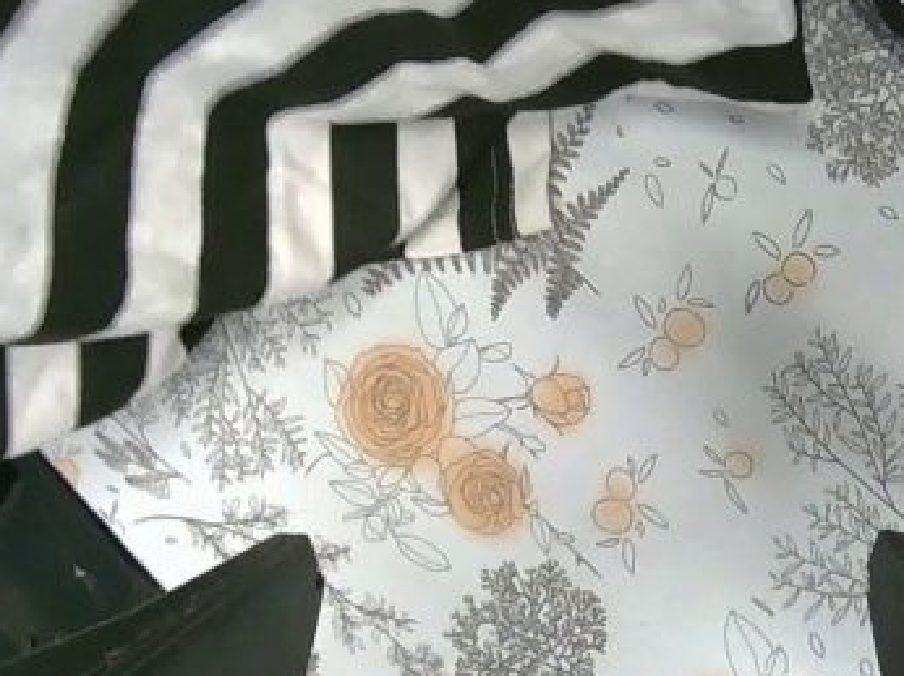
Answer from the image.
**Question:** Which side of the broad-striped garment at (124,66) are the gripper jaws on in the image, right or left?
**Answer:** right

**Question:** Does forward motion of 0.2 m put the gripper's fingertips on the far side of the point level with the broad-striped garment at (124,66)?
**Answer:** yes

